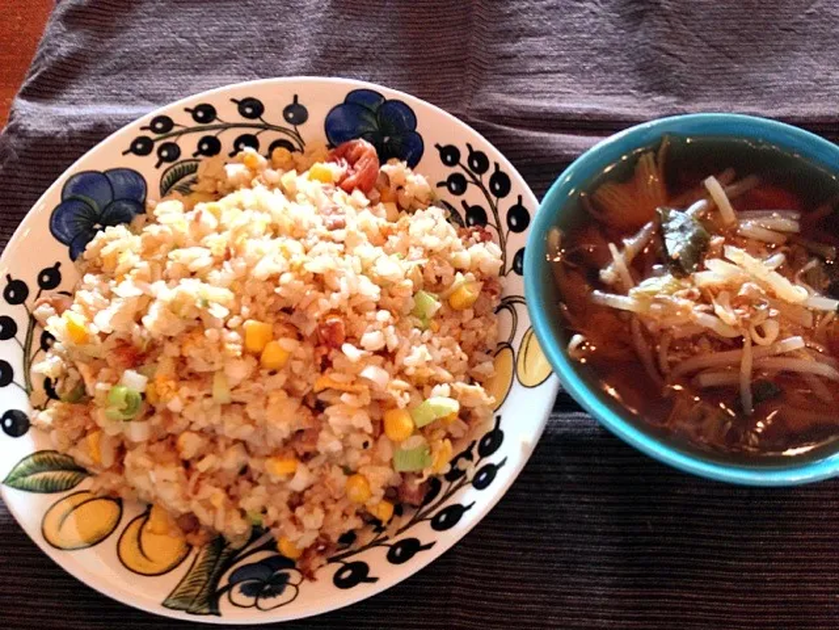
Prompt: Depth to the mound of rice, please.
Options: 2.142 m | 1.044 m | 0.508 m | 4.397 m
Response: 0.508 m

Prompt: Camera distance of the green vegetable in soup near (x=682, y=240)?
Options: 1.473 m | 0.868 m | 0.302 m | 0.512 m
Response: 0.512 m

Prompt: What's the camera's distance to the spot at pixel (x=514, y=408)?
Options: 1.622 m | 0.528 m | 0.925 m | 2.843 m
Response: 0.528 m

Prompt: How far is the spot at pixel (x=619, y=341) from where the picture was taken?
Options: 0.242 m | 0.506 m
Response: 0.506 m

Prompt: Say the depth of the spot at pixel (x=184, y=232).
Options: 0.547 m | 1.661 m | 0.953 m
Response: 0.547 m

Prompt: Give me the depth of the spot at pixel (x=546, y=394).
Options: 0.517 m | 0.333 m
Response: 0.517 m

